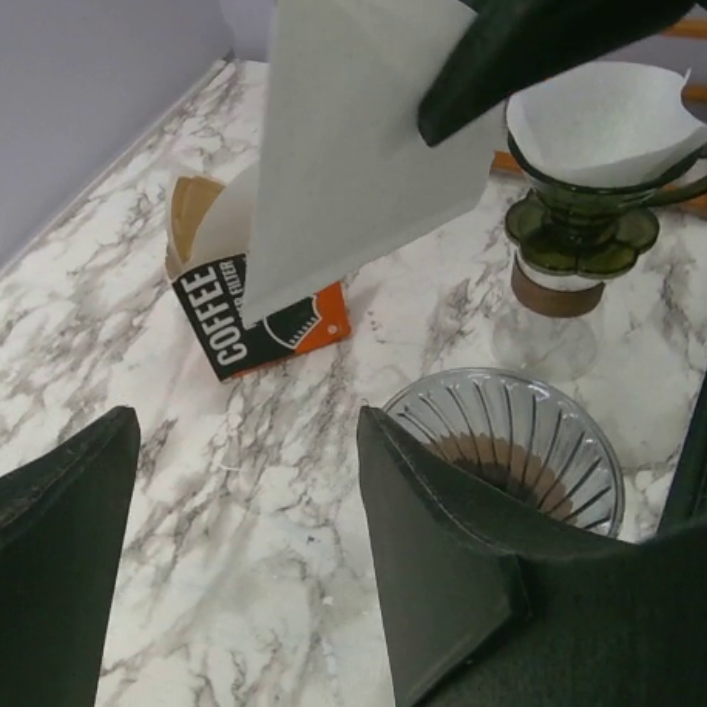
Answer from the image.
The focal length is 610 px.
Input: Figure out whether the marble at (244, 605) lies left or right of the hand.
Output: left
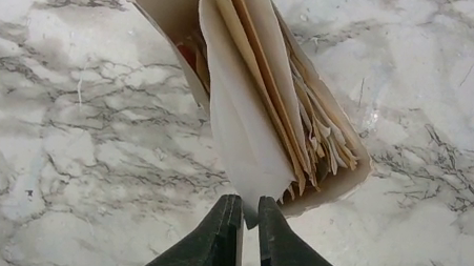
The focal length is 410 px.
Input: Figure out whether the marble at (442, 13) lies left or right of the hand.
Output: right
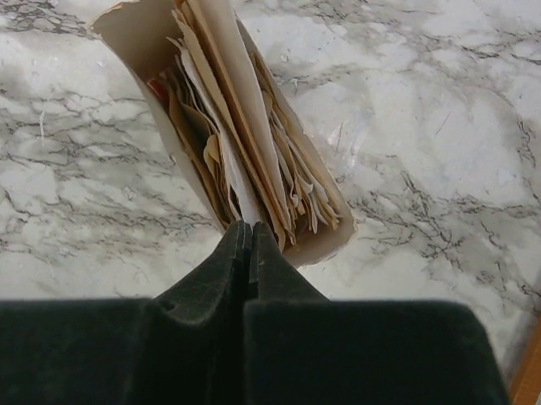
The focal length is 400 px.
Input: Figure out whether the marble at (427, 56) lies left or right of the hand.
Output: right
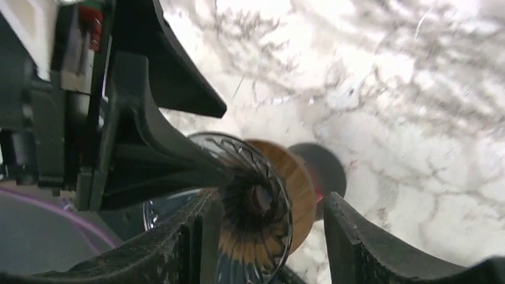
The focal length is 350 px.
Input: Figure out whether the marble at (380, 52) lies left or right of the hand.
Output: right
